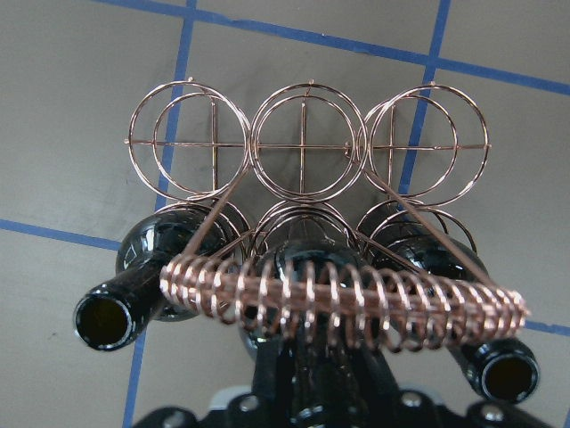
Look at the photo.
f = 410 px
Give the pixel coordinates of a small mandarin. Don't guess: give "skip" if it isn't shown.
skip
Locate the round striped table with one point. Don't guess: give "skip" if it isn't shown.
skip
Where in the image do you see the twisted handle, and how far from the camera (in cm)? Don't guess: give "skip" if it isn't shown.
(347, 299), 10.2 cm
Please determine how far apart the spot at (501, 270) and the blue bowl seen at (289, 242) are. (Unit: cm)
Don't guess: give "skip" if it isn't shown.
skip
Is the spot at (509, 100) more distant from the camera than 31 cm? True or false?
True.
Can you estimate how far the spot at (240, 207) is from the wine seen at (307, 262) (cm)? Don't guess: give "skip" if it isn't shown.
About 24.8 cm, straight-line.
